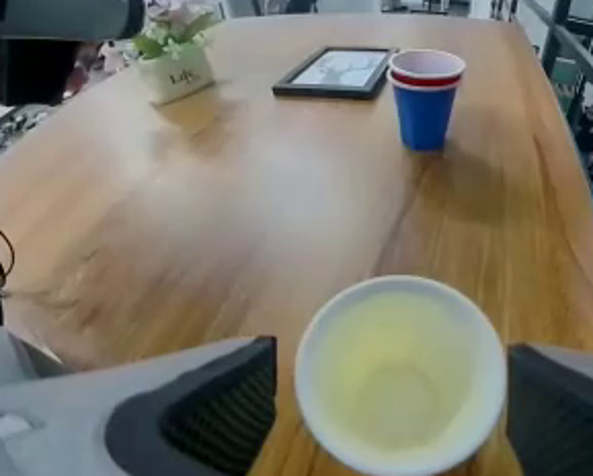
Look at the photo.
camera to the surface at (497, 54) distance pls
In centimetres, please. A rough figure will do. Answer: It's 44 centimetres away.
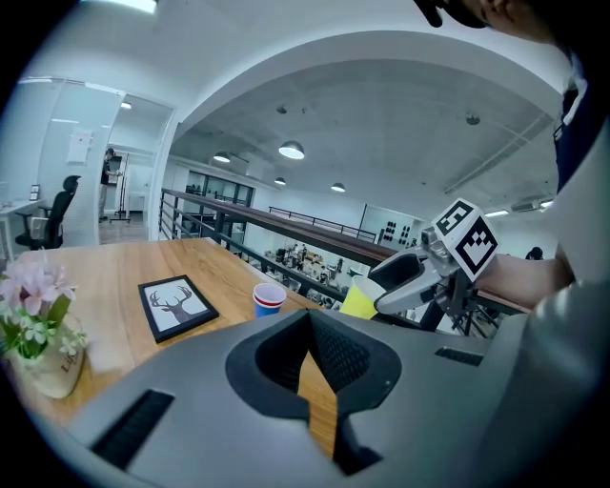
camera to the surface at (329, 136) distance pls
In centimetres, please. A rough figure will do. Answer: It's 346 centimetres away.
